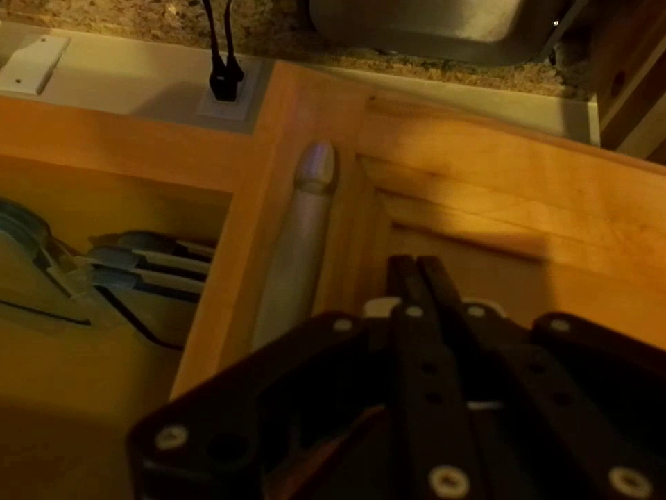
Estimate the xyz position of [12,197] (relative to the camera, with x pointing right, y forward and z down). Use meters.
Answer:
(-0.217, 0.340, -0.035)

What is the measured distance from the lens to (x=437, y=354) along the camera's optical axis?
103 mm

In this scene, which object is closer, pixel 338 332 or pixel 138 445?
pixel 138 445

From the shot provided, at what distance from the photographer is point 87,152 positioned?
287 millimetres

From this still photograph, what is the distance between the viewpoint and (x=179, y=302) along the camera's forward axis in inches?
14.02

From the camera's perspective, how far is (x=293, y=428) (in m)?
0.109

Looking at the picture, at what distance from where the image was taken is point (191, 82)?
72.4 centimetres

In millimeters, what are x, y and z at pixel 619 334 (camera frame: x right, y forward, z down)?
(66, 119, 19)

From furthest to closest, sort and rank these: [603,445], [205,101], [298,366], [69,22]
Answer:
[69,22], [205,101], [298,366], [603,445]

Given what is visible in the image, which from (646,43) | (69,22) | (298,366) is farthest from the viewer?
(69,22)

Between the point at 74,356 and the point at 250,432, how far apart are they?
1.631 ft

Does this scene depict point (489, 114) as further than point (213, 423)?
Yes

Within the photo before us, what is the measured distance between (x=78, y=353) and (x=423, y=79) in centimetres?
56.5

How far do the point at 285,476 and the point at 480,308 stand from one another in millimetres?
62

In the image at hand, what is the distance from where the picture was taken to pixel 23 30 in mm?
761

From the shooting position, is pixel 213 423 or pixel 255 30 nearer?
pixel 213 423

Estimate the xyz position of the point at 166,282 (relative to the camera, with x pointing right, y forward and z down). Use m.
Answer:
(-0.107, 0.325, 0.021)

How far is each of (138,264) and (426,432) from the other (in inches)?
11.42

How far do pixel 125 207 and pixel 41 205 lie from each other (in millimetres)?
74

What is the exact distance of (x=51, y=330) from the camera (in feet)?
1.713

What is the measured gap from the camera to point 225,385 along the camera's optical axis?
0.098 metres

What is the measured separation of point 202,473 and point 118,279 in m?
0.281

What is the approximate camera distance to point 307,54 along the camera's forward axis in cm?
73.9
